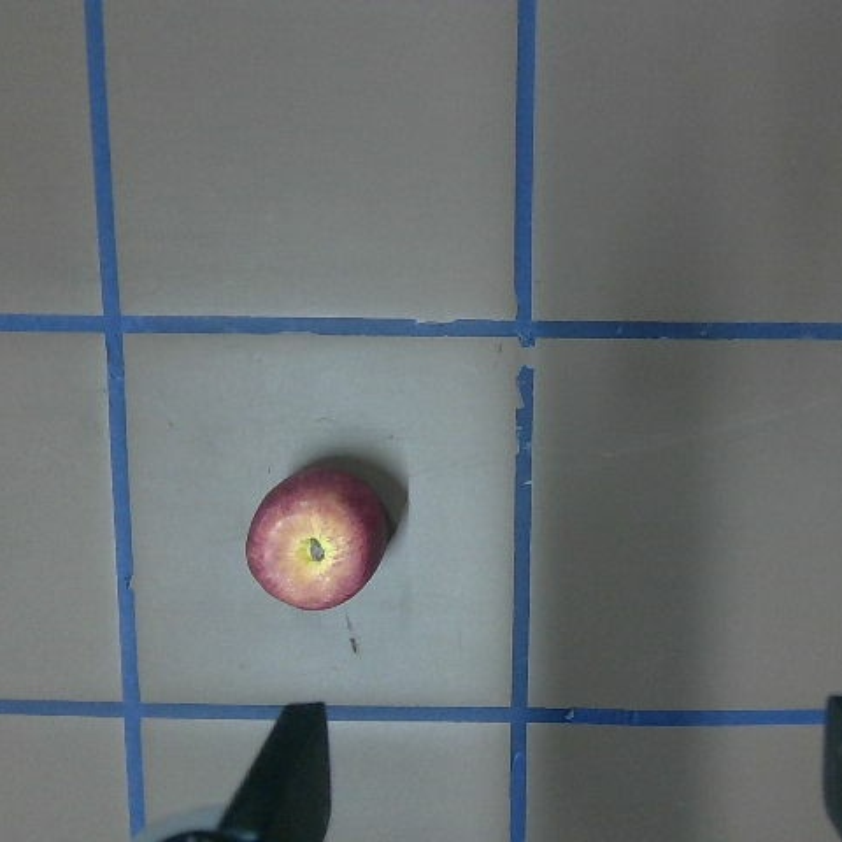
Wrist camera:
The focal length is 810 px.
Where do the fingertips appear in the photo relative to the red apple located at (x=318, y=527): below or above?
below

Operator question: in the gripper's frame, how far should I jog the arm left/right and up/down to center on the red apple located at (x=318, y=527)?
11.4 cm to the left, then 2.6 cm down

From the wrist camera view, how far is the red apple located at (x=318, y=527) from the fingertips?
roughly 28.8 cm

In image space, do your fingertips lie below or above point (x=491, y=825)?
above

